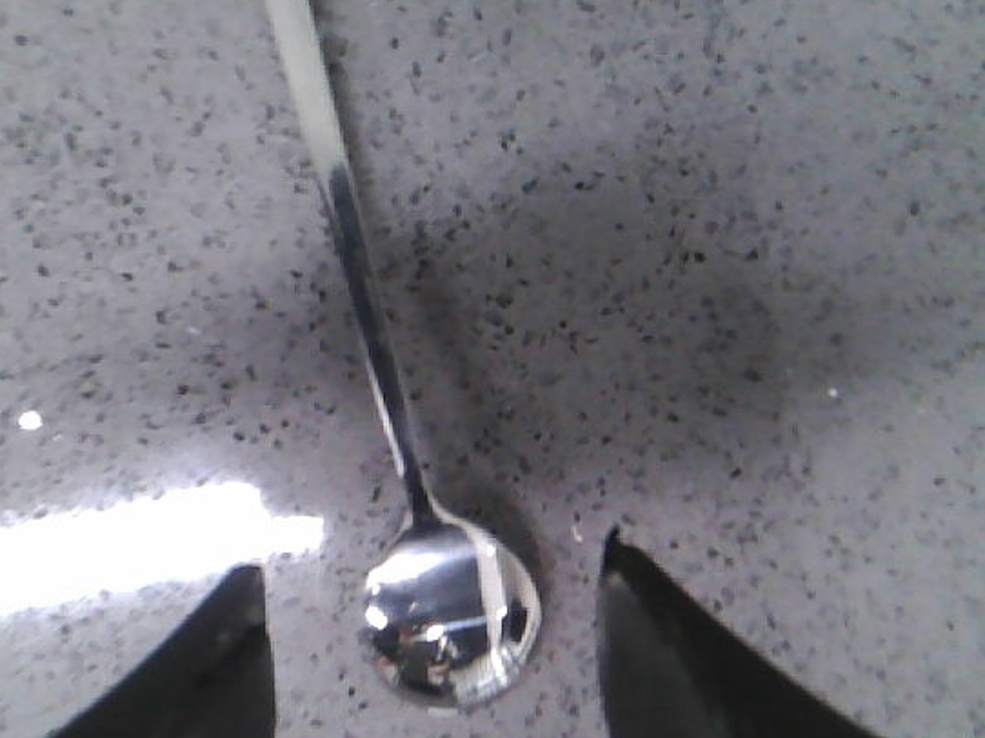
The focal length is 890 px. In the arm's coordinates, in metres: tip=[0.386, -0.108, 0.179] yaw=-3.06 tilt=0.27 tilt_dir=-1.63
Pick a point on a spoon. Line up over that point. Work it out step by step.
Spoon: at (449, 598)
Spot straight below the gripper: (424, 499)
Offset right in the image ≈ 0.004 m
Offset up in the image ≈ -0.020 m
Image right, in the arm's axes = (cos(yaw), sin(yaw)) = (cos(-3.06), sin(-3.06)) = (-0.997, -0.082)
Image up, in the arm's axes = (-sin(yaw), cos(yaw)) = (0.082, -0.997)
Move = offset right * image right + offset up * image up = 0.004 * (-0.997, -0.082) + (-0.020) * (0.082, -0.997) = (-0.006, 0.020) m
New position = tip + move = (0.386, -0.108) + (-0.006, 0.020) = (0.380, -0.088) m
Distance to move = sqrt((-0.006)^2 + 0.020^2) = 0.021 m
Lined up to begin with (within 0.02 m)? 0.021 >= 0.02, so no
